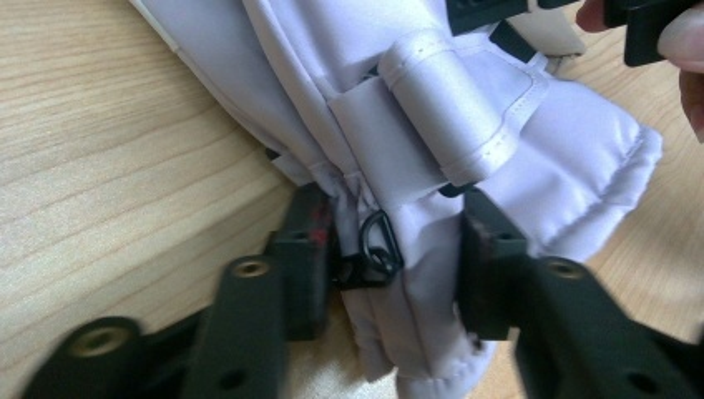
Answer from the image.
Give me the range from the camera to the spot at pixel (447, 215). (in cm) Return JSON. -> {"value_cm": 9.0}
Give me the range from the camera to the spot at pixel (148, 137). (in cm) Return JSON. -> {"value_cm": 10.2}
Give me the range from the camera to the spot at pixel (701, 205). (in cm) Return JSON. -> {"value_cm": 23.0}
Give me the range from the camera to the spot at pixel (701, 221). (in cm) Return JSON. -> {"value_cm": 22.3}
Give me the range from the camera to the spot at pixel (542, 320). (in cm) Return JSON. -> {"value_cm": 6.2}
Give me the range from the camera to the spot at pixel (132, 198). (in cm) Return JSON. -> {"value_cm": 9.6}
